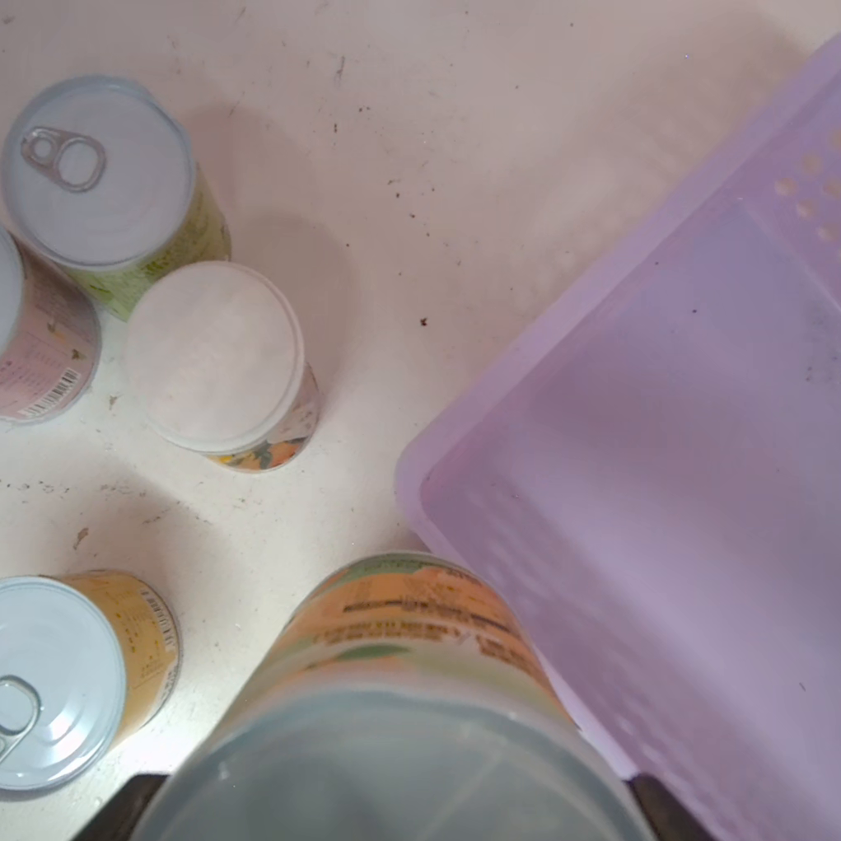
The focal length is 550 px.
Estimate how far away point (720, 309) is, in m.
0.290
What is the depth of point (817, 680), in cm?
27.7
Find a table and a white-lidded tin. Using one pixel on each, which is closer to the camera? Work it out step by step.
Table: pixel (324, 69), depth ≈ 29.1 cm
White-lidded tin: pixel (212, 368), depth ≈ 20.0 cm
Depths: 20.0 < 29.1
Closer: white-lidded tin
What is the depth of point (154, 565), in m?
0.264
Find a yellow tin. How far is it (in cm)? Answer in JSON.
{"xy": [34, 685], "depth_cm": 20.2}
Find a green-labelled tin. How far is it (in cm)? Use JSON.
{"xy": [101, 171], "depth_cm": 21.8}
